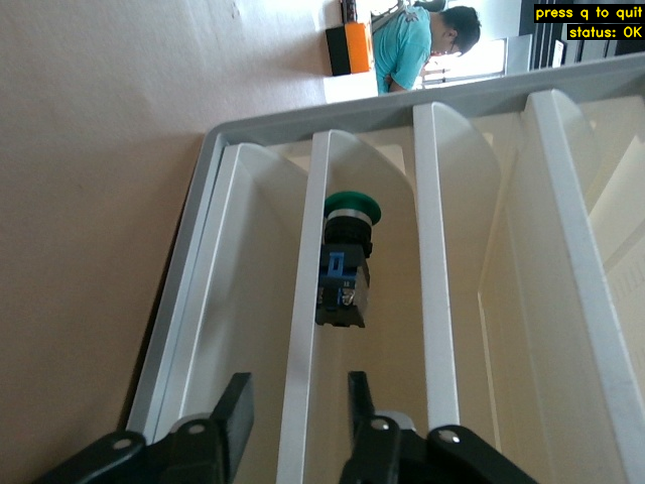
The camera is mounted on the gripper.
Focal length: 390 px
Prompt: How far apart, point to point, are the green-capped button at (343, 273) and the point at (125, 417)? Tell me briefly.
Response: 13.1 centimeters or so.

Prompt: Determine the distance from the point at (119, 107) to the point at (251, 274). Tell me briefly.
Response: ~12.3 centimeters

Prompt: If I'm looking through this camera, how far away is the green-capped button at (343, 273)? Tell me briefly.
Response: It's 21.4 centimeters away.

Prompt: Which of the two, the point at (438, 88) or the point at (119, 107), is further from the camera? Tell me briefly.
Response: I think the point at (438, 88).

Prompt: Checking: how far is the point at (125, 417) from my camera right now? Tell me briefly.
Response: 19.1 centimeters from the camera.

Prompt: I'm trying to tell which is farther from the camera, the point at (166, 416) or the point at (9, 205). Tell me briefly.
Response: Farther: the point at (166, 416)

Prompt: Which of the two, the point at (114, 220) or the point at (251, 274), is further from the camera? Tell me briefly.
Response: The point at (251, 274) is farther.

